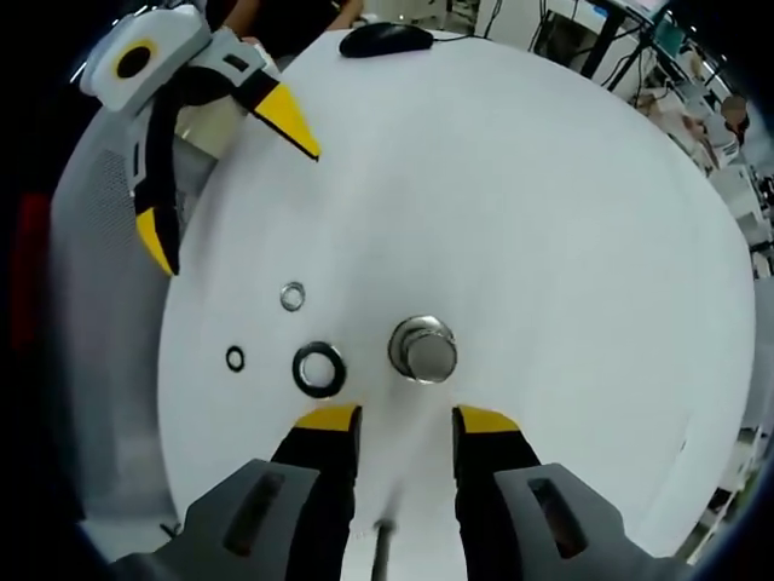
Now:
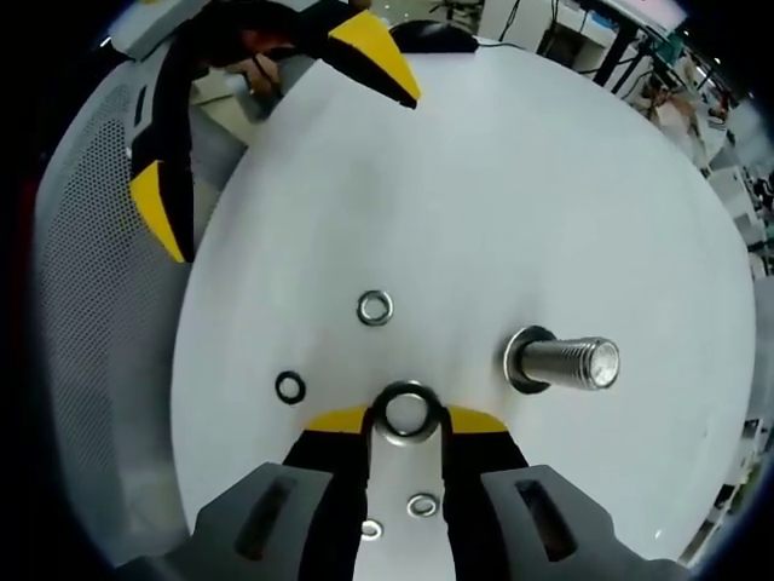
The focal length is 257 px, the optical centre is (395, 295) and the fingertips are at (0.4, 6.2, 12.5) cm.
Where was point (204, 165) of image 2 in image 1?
[184, 180]
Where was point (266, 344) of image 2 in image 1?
[227, 330]
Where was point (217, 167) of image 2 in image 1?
[194, 181]
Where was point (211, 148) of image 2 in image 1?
[190, 170]
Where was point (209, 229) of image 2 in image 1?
[188, 233]
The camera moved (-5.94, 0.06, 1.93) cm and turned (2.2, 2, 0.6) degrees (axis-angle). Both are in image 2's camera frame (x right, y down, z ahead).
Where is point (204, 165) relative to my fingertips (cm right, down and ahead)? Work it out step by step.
Same point in image 1: (184, 180)
Lens distortion: too large to triangulate
Depth ≈ 14.0 cm
Right of the camera ≈ -15.0 cm
Down from the camera ≈ -10.2 cm
Offset = (right, down, depth) - fingertips = (-15.0, -10.2, 14.0) - (0.4, 6.2, 12.5) = (-15.4, -16.4, 1.5) cm
Between the fingers? no
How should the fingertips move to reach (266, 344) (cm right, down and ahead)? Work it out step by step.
Same point in image 1: (227, 330)
Lens distortion: too large to triangulate
Depth ≈ 13.4 cm
Right of the camera ≈ -7.5 cm
Down from the camera ≈ 2.8 cm
Offset = (right, down, depth) - fingertips = (-7.5, 2.8, 13.4) - (0.4, 6.2, 12.5) = (-7.9, -3.4, 0.9) cm
Between the fingers? no
